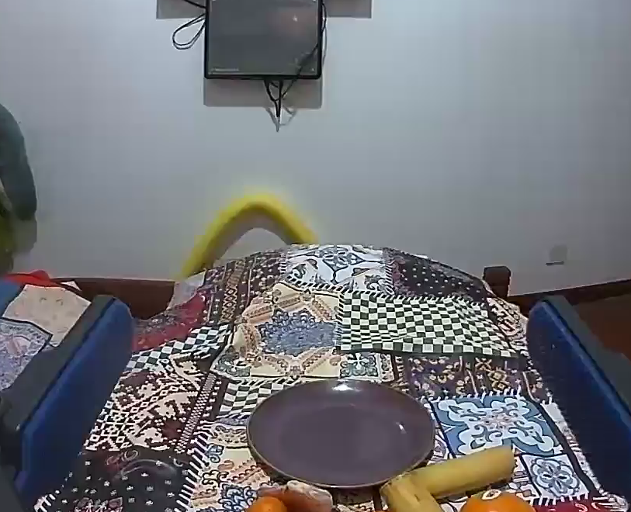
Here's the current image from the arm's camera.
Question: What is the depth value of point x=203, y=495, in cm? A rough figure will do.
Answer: ~39 cm.

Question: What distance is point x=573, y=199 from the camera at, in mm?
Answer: ~1810 mm.

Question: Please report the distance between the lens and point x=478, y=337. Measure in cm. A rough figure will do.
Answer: ~72 cm.

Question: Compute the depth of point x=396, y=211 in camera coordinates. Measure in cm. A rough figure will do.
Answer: ~176 cm.

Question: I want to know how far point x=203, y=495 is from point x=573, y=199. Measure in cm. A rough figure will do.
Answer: ~190 cm.

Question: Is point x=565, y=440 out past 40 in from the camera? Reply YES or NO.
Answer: NO.

